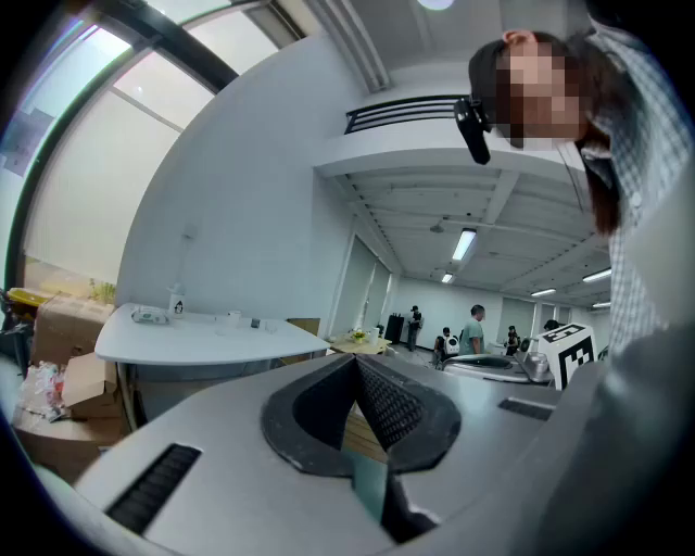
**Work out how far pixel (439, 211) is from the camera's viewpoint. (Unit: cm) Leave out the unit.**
217.8

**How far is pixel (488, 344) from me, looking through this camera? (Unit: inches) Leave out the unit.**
154.6

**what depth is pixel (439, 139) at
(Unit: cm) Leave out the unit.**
102.6

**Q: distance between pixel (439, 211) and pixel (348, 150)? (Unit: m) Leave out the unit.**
1.571

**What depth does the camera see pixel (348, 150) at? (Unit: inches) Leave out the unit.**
57.1

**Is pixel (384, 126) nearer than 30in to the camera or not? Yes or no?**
no

